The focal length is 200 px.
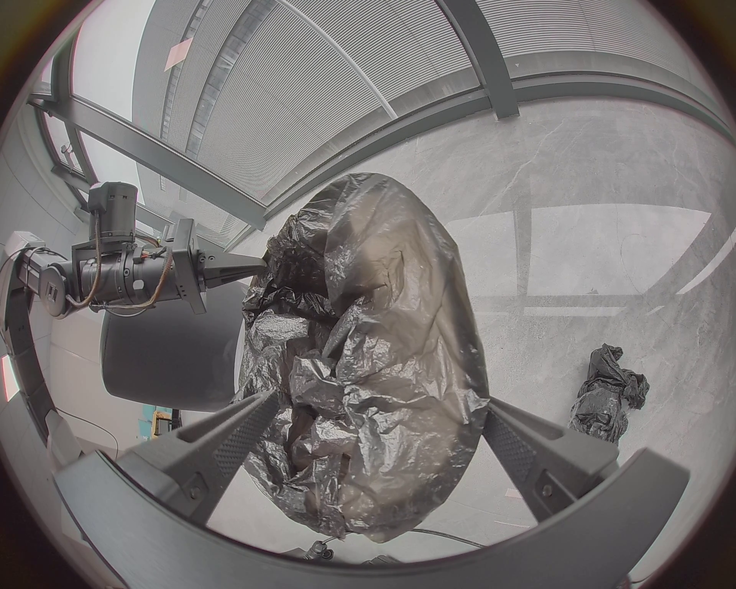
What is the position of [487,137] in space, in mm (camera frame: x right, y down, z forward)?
(312, -412, 377)

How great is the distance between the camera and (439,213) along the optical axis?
0.41 m

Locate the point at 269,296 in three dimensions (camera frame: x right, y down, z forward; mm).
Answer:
(-106, 0, 201)

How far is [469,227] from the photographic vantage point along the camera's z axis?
0.35 meters

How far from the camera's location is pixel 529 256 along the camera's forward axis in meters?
0.26

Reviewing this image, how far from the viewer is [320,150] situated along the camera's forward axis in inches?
30.78

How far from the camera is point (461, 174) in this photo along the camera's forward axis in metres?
0.40

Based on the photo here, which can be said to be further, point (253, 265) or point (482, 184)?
point (482, 184)

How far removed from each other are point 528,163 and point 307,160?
94.0cm

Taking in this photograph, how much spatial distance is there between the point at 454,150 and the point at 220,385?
772mm

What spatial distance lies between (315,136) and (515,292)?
37.20 inches

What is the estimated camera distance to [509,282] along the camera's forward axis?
274 mm

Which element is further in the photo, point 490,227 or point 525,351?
point 490,227

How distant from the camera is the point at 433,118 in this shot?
492 mm

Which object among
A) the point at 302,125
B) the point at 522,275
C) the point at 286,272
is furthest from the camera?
the point at 302,125

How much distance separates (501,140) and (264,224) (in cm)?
144.9

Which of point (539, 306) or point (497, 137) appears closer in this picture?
point (539, 306)

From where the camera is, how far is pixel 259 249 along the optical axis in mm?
1182

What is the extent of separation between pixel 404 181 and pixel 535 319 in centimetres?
47.9

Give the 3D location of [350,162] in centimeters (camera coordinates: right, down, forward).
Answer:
(-7.3, -56.9, 74.5)

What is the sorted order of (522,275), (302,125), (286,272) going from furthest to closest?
1. (302,125)
2. (522,275)
3. (286,272)

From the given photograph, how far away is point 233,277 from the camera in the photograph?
195mm

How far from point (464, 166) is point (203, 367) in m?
0.69
